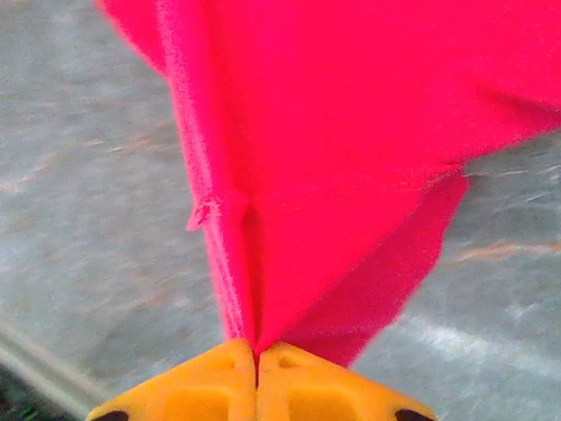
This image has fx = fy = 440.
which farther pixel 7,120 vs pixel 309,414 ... pixel 7,120
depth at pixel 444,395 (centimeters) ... 19.6
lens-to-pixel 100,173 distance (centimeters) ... 28.4
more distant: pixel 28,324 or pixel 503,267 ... pixel 28,324
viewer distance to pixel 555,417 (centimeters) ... 17.6
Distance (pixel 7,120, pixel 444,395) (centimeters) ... 35.2
